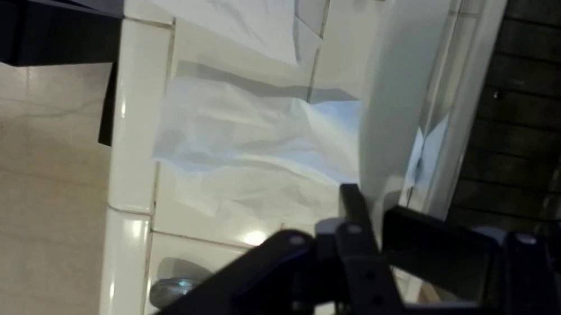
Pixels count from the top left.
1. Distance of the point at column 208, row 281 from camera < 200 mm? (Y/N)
Y
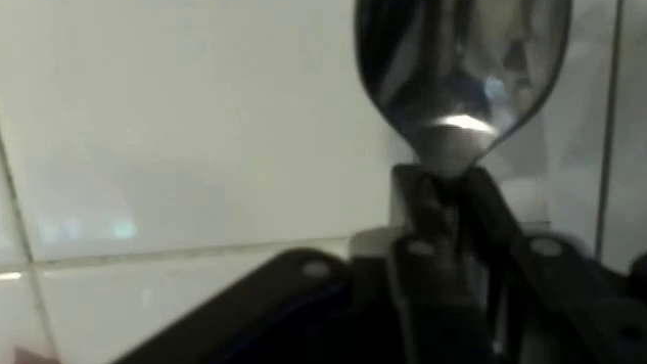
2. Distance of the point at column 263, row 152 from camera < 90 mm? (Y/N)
N
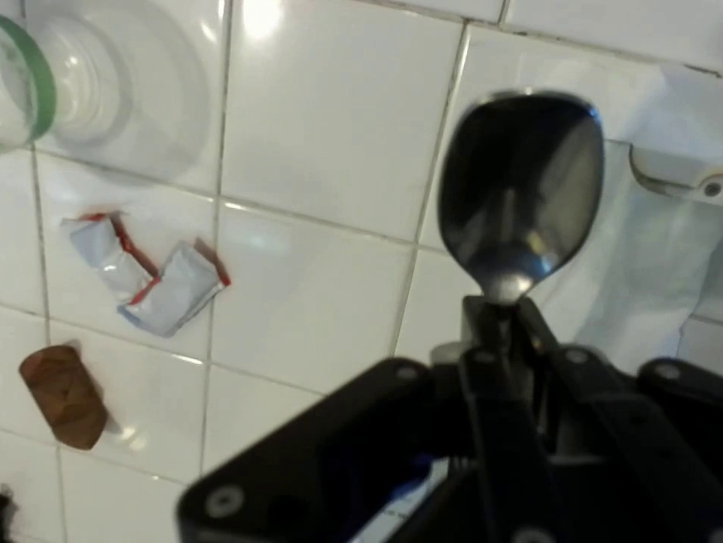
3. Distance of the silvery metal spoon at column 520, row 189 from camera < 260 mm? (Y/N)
Y
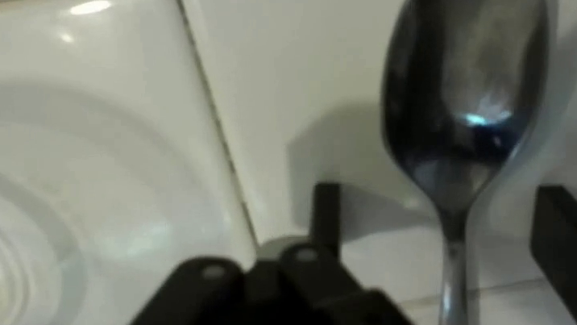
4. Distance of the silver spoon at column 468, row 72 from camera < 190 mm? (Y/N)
Y
